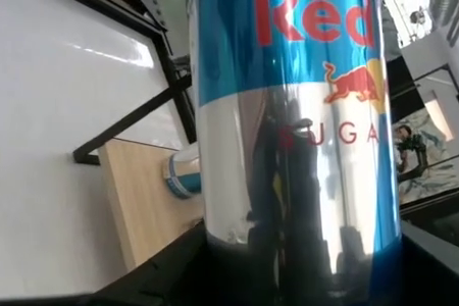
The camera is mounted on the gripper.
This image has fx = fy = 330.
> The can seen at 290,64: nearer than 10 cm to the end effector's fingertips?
yes
